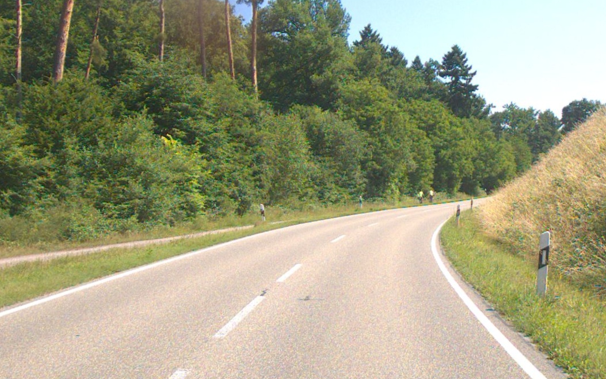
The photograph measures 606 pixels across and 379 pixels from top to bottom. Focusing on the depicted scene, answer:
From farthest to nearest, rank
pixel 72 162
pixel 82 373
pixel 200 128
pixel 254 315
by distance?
pixel 200 128
pixel 72 162
pixel 254 315
pixel 82 373

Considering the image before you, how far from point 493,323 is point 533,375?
3.09 meters

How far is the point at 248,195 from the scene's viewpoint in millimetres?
60617

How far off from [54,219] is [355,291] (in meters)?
24.9

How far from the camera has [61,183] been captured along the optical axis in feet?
145

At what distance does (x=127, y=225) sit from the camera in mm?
42647

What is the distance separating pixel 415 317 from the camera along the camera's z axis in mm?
11461

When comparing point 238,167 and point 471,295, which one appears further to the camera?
point 238,167

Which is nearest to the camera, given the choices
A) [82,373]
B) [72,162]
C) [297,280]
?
[82,373]

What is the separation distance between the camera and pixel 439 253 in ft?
76.7

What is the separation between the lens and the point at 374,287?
14.9 m

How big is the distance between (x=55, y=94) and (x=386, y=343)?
3806cm

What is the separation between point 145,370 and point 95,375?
1.37ft

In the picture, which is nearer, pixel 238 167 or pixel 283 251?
pixel 283 251

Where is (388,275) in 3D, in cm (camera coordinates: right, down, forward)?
(160, 153, 1737)

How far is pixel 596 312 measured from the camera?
10.9 m

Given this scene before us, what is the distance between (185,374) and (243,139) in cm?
5668

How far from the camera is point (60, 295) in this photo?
1366 cm

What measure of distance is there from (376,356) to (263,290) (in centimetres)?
593

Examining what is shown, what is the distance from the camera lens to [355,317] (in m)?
11.4

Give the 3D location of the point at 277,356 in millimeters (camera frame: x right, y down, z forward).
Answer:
(-239, 1503, 8837)

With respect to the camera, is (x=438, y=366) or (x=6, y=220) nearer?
(x=438, y=366)

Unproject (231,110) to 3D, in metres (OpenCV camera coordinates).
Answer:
(-4.74, -4.98, 62.23)
